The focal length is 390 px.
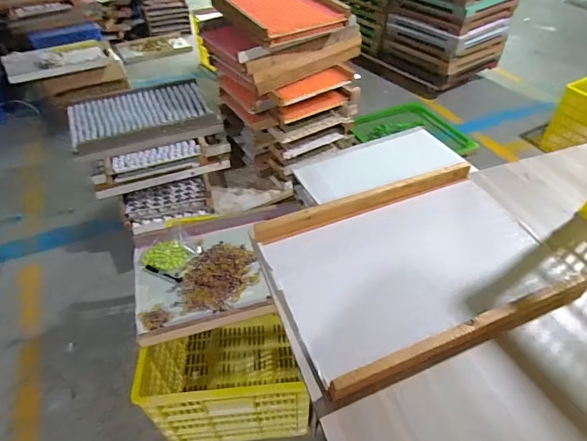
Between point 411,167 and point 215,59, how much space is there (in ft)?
3.062

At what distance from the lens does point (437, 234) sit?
0.860 meters

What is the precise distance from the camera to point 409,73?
8.189 feet

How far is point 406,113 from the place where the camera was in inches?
90.06

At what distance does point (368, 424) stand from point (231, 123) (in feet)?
4.992

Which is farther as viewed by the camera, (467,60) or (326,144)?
(467,60)

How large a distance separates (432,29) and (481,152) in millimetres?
842

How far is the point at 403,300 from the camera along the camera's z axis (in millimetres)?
745

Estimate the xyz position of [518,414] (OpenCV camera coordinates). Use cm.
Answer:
(34.8, 29.9, 60.3)

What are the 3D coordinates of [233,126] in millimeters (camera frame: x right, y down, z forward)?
(-283, -443, 1852)

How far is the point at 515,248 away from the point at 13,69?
2.516 meters

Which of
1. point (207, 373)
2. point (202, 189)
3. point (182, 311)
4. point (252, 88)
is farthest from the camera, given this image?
point (202, 189)

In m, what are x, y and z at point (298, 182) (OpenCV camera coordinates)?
(0.018, -0.129, 1.347)

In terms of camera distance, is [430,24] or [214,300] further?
[430,24]

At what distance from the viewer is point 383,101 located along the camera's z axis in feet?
7.833

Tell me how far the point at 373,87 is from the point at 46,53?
1.918 m

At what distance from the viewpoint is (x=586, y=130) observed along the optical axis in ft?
5.954

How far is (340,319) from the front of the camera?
28.17 inches

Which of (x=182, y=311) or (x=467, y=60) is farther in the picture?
(x=467, y=60)

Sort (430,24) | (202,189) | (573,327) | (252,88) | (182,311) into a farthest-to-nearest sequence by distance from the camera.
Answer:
1. (430,24)
2. (202,189)
3. (252,88)
4. (182,311)
5. (573,327)

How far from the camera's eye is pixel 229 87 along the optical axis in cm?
167.4

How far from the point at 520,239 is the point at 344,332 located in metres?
0.466

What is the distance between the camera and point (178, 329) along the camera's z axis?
3.418 feet
